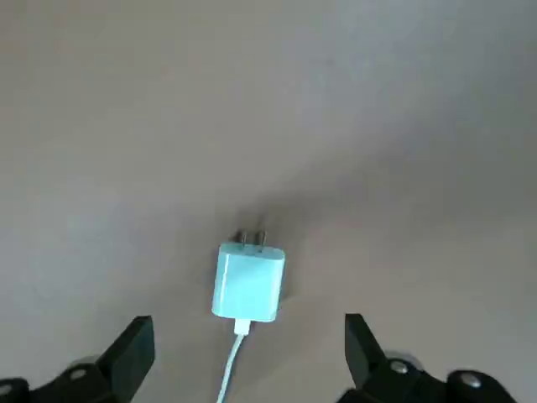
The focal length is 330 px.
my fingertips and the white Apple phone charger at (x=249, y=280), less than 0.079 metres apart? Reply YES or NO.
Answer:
YES
